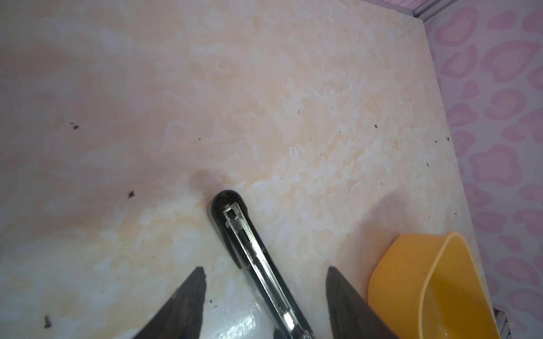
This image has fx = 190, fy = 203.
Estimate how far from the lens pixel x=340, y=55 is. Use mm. 284 mm.
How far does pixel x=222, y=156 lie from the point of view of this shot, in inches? 7.1 in.
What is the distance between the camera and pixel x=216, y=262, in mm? 166 mm.
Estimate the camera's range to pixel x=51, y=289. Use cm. 11.8 cm.
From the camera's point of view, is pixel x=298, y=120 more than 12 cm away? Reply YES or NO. YES.
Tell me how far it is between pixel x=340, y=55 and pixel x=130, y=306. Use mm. 359 mm.
